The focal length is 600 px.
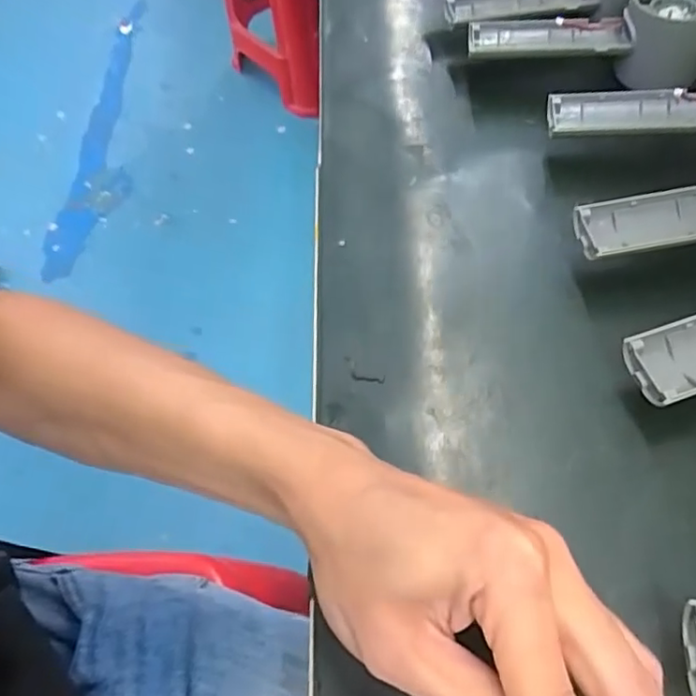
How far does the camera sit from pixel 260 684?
1.244 ft

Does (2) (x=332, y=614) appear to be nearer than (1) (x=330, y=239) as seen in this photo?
Yes

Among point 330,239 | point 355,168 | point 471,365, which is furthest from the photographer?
point 355,168

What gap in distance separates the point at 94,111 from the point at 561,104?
1.508 meters

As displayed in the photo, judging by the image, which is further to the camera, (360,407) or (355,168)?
(355,168)

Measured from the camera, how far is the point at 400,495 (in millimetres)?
205

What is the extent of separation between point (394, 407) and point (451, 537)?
111 millimetres

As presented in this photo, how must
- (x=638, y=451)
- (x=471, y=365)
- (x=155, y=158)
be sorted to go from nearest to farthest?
(x=638, y=451), (x=471, y=365), (x=155, y=158)

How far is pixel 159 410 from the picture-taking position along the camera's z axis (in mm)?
270

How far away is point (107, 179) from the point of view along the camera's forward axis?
1.434m

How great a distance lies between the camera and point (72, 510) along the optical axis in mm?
851

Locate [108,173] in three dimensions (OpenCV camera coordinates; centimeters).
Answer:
(-56.0, -41.4, 145.1)

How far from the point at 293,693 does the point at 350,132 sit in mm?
361

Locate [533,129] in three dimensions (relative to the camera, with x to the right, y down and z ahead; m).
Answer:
(0.125, -0.147, 0.389)

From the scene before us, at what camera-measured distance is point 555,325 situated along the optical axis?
0.313 meters

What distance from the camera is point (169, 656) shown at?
0.374 meters

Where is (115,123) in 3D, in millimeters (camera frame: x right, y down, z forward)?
(-575, -565, 1529)

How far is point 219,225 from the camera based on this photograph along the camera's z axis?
1.338 m

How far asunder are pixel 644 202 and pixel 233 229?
112.6cm

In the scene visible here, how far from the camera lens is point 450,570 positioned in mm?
178

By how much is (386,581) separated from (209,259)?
4.095ft

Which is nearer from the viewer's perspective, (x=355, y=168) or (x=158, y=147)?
(x=355, y=168)

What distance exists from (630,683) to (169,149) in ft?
4.882
